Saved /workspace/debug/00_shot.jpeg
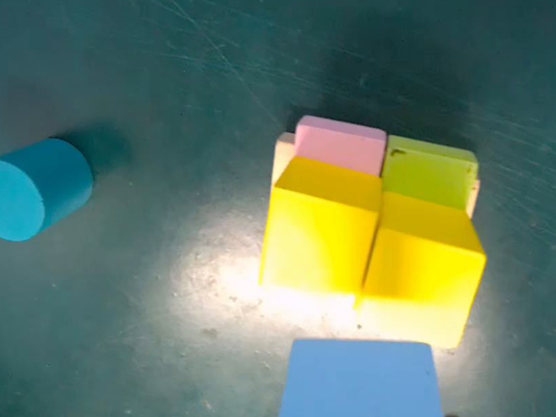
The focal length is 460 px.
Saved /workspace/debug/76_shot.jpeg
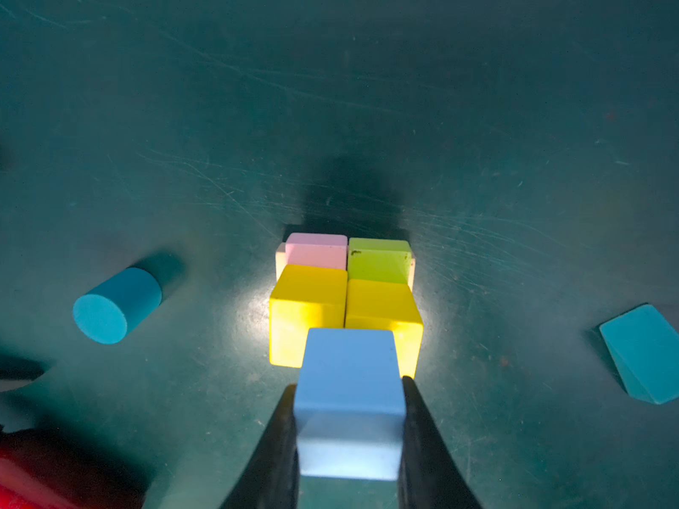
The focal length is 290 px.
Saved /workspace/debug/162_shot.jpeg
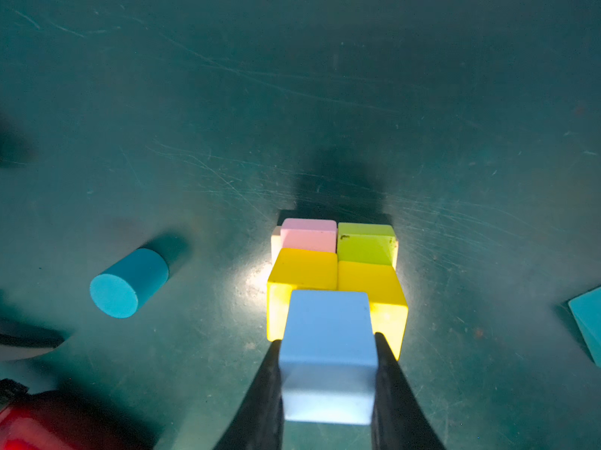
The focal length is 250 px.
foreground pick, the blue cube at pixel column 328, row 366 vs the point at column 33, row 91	the blue cube at pixel column 328, row 366
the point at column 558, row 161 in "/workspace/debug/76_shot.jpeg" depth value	14.2 centimetres
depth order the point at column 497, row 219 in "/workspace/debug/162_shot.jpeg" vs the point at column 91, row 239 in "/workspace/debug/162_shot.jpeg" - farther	the point at column 91, row 239 in "/workspace/debug/162_shot.jpeg"
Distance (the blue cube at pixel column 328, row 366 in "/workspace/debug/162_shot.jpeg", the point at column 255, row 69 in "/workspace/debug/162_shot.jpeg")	13.6 centimetres
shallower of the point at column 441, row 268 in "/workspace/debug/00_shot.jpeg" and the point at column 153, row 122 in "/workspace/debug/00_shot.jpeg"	the point at column 441, row 268 in "/workspace/debug/00_shot.jpeg"
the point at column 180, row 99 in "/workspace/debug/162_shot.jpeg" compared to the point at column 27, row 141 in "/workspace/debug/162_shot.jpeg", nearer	the point at column 180, row 99 in "/workspace/debug/162_shot.jpeg"
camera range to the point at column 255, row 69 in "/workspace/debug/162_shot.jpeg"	13.4 centimetres
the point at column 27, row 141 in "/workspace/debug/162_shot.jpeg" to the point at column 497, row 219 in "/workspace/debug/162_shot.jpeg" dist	29.6 centimetres
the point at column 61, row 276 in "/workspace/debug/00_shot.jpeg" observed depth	23.1 centimetres
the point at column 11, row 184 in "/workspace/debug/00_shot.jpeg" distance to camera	18.2 centimetres
